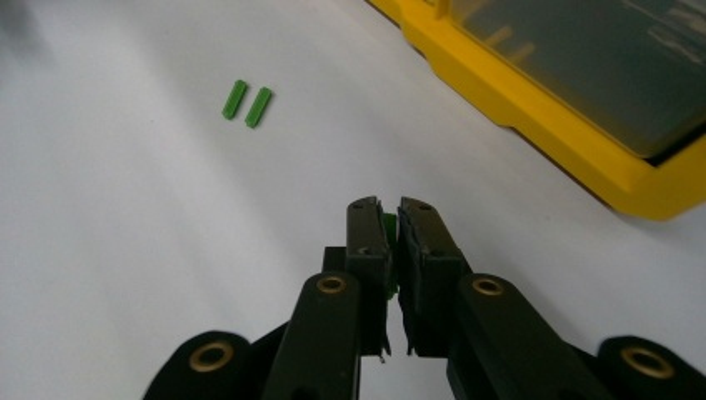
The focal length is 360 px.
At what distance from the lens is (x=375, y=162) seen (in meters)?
0.19

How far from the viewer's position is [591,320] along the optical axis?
5.82 inches

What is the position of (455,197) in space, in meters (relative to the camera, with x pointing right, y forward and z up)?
(0.050, 0.176, 0.001)

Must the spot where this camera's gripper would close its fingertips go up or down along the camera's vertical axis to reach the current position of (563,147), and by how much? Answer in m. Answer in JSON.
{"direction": "up", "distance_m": 0.029}

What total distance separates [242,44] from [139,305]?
16.8 centimetres

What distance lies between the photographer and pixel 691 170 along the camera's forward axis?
0.12 m

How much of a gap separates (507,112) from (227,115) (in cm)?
15.3

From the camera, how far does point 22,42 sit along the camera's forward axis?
0.895 ft

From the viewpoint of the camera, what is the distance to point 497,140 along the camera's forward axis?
18.4cm

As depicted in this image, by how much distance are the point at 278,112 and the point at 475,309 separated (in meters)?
0.17

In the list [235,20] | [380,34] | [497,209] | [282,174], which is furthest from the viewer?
[235,20]

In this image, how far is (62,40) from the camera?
26.7 centimetres

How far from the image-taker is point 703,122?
0.12 metres

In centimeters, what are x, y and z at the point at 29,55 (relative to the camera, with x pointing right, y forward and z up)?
(-23.9, 26.6, 10.6)

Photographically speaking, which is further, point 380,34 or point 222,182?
point 380,34

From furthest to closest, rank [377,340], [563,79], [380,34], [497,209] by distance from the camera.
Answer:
1. [380,34]
2. [497,209]
3. [563,79]
4. [377,340]

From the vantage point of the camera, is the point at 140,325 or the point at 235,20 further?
the point at 235,20

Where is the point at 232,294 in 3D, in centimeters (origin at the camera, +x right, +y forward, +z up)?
(-5.8, 17.4, -4.6)

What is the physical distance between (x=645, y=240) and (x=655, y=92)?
0.07 m

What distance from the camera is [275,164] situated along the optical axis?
0.20 meters

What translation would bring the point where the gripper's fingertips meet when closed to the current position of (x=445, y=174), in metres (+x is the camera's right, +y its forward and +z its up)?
(0.038, 0.069, 0.019)

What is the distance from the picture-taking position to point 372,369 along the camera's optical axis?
0.15 metres

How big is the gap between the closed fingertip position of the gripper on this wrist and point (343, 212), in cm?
7.0

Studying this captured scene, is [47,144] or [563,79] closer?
[563,79]

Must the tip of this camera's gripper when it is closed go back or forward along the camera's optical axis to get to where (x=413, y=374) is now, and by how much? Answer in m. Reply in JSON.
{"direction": "forward", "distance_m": 0.037}

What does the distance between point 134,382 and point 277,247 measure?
89mm
